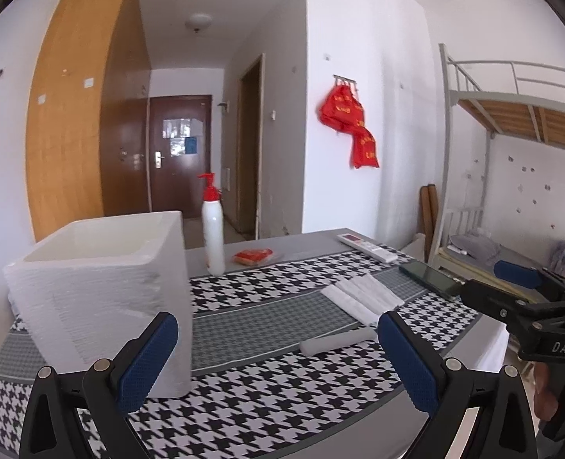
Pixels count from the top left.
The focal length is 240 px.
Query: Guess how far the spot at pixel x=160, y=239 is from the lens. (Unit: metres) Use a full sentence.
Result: The spot at pixel x=160, y=239 has a depth from the camera of 0.19 meters.
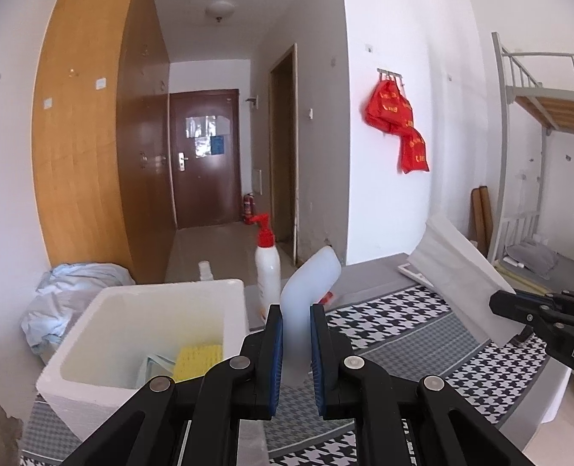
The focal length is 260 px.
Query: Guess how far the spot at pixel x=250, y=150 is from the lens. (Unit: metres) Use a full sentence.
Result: The spot at pixel x=250, y=150 has a depth from the camera of 3.77 meters.
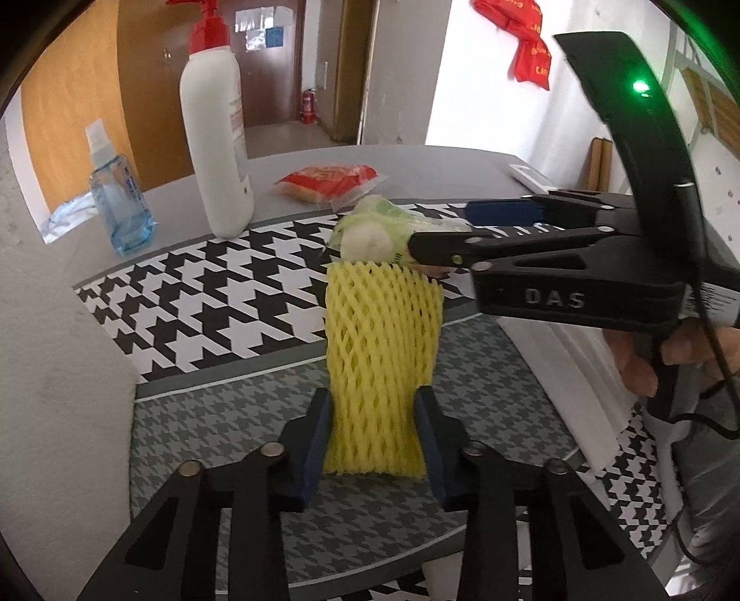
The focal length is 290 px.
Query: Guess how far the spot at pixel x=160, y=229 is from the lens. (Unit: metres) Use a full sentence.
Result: The spot at pixel x=160, y=229 has a depth from the camera of 0.20 meters.
